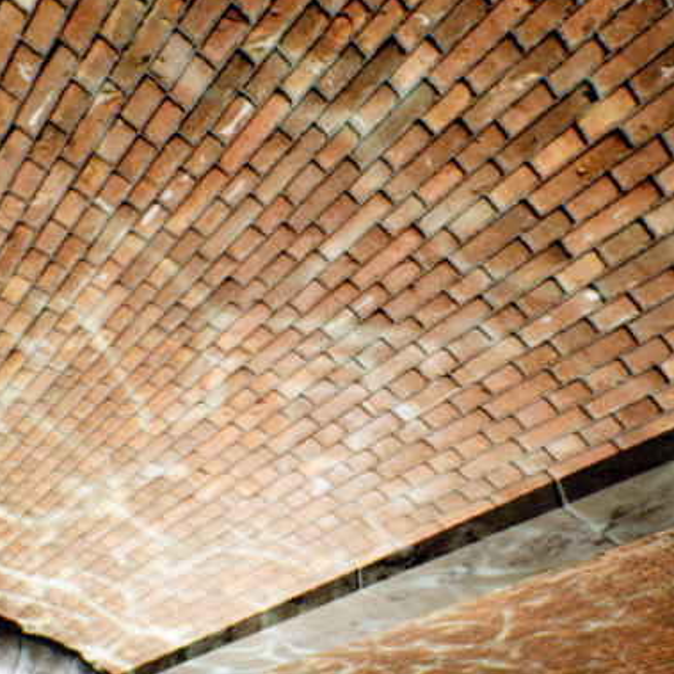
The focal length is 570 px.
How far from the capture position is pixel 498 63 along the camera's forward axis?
1.74 m

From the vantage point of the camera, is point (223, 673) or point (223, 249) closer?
point (223, 249)

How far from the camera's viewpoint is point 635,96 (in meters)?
1.78

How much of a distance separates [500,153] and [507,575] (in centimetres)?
223

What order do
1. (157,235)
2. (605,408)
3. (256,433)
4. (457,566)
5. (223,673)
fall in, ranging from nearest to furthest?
(157,235) → (605,408) → (256,433) → (457,566) → (223,673)

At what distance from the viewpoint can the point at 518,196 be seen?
197 centimetres

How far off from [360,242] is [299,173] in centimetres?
33

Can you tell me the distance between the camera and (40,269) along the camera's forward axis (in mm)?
2133

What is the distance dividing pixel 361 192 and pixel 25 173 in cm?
111

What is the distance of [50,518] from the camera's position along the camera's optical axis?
10.7 ft

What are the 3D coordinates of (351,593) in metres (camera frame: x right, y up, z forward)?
(0.08, -1.48, 3.14)

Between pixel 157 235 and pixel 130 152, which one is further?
pixel 157 235

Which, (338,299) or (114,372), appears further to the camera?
(114,372)

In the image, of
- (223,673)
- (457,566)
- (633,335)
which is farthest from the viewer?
(223,673)

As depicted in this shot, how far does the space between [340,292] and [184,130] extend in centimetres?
78

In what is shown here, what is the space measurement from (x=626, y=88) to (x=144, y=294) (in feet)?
5.68

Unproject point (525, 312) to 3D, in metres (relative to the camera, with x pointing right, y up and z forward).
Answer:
(0.70, 0.08, 2.21)

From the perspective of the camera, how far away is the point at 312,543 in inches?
124

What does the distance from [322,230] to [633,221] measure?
3.37 ft

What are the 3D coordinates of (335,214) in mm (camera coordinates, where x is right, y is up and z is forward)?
(-12, 412, 2029)

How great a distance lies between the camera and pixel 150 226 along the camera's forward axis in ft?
6.69

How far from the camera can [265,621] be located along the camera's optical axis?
11.6 ft

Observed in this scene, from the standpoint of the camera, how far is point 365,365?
7.92 ft
